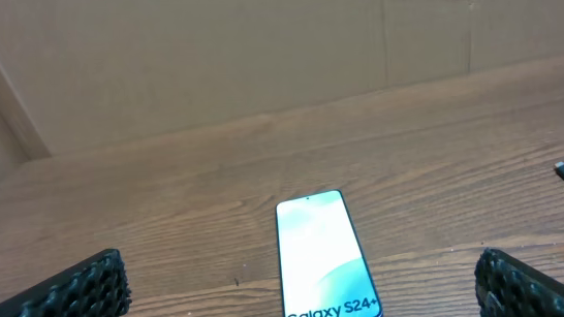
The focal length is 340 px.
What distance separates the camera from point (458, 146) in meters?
0.41

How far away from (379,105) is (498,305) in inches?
19.62

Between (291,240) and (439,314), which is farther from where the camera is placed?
(291,240)

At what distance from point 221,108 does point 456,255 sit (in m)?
0.47

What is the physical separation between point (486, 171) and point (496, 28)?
0.34 m

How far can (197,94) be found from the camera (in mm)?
616

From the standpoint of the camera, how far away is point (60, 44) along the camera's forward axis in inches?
22.61

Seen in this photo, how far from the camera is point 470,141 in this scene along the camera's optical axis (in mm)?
411

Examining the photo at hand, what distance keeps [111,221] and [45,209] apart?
0.475 ft

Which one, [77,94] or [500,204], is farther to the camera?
[77,94]

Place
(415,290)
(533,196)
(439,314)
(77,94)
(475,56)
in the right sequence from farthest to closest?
(77,94) → (475,56) → (533,196) → (415,290) → (439,314)

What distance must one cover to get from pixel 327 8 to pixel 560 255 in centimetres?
45.5

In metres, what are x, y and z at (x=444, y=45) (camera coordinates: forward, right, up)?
(0.571, 0.285, 0.197)

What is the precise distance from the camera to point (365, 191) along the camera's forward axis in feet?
1.24

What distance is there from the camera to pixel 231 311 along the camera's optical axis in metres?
0.29

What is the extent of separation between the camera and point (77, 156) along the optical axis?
0.65 meters

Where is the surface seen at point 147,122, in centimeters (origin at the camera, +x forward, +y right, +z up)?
(64.4, -25.6, 6.9)

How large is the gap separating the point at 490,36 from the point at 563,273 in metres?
0.46

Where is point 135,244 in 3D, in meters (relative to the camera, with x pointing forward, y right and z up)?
(0.395, -0.169, -0.099)

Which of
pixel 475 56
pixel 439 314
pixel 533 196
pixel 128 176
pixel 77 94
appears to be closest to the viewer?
pixel 439 314

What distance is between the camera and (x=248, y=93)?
61.5 cm

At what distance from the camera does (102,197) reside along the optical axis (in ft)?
1.65

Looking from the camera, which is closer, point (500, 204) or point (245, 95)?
point (500, 204)
